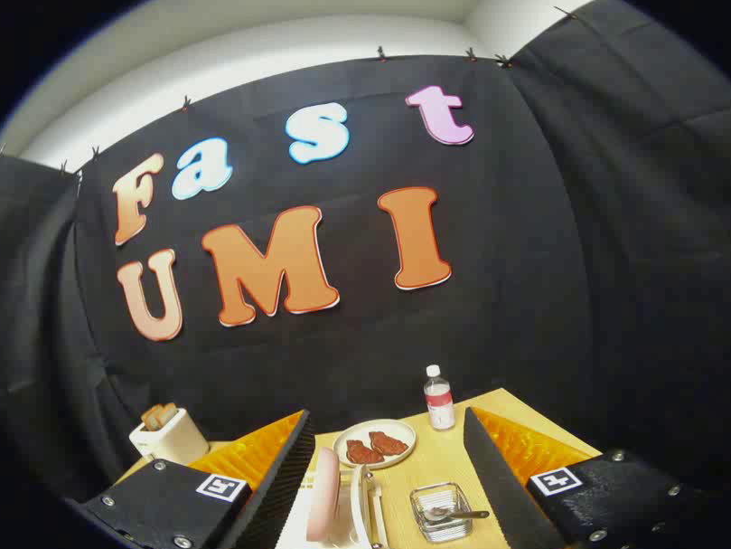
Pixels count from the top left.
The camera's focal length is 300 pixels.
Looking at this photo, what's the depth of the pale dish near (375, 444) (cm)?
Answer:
53.2 cm
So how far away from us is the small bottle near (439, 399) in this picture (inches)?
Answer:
20.9 in
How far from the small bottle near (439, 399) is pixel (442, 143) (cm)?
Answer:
74.2 cm
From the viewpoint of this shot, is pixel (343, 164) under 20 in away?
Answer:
no
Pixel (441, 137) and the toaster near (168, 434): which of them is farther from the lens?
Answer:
pixel (441, 137)
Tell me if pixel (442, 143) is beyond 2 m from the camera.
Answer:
no
